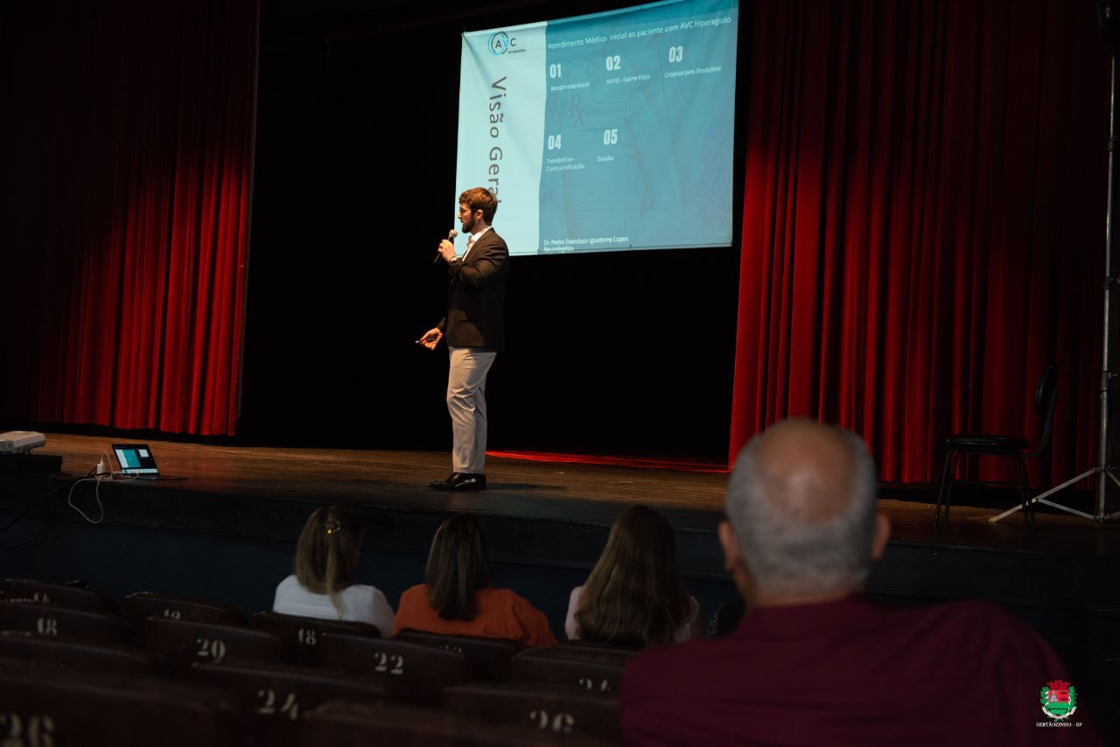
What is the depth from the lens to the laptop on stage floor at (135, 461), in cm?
469.1
